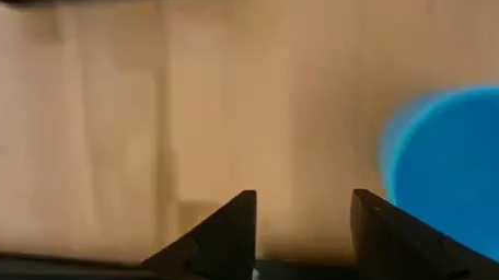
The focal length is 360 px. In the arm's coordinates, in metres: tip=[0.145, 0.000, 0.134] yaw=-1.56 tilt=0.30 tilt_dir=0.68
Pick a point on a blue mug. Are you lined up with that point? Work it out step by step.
Blue mug: pixel (488, 162)
Spot straight below the gripper: (328, 148)
Error right in the picture ~ 0.106 m
Error up in the picture ~ -0.007 m
Picture right, in the arm's axes = (cos(yaw), sin(yaw)) = (cos(-1.56), sin(-1.56)) = (0.011, -1.000)
Picture up, in the arm's axes = (-sin(yaw), cos(yaw)) = (1.000, 0.011)
Move = error right * picture right + error up * picture up = 0.106 * (0.011, -1.000) + (-0.007) * (1.000, 0.011) = (-0.006, -0.106) m
Goal = tip + move = (0.145, 0.000) + (-0.006, -0.106) = (0.139, -0.106) m
Length of the move = sqrt((-0.006)**2 + (-0.106)**2) = 0.106 m
Lined up (within 0.02 m)? 0.106 >= 0.02, so no
